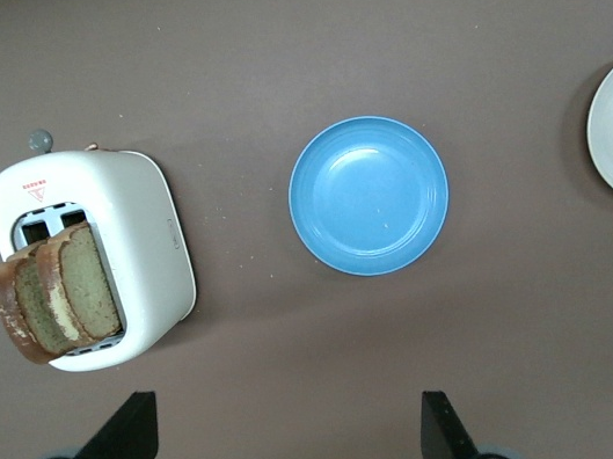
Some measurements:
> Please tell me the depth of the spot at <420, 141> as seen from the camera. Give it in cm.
54.9
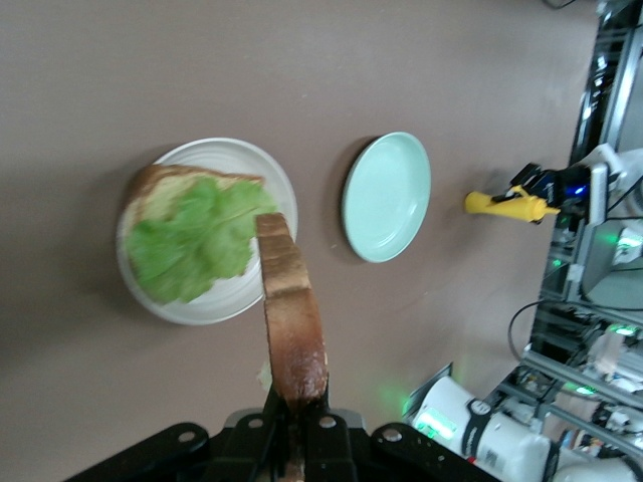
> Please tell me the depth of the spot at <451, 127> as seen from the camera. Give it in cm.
71.5
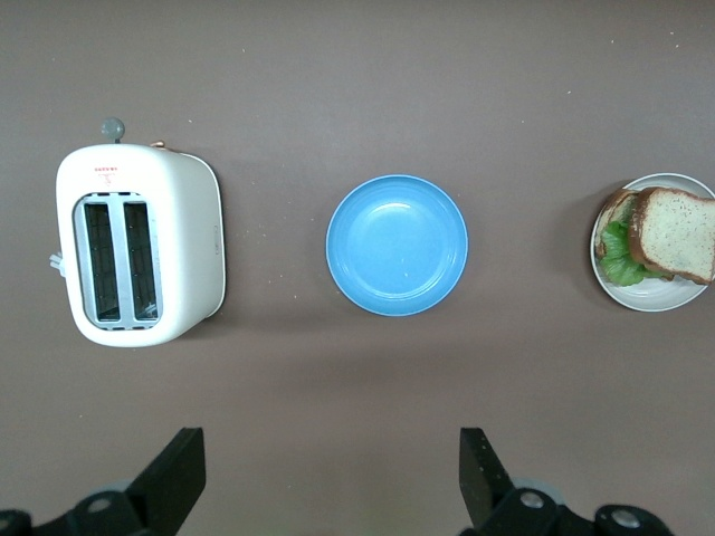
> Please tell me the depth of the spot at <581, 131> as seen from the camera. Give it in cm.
61.0
